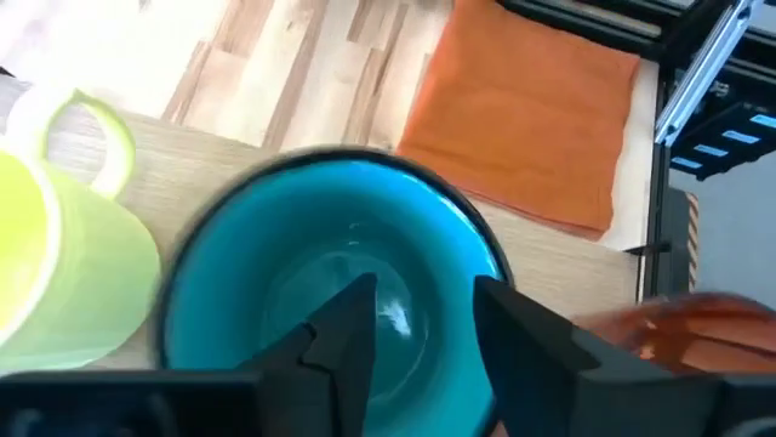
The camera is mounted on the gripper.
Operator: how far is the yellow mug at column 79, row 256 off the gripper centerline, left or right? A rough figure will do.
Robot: Left by 12 centimeters
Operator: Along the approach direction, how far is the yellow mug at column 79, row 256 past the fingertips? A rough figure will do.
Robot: 2 centimeters
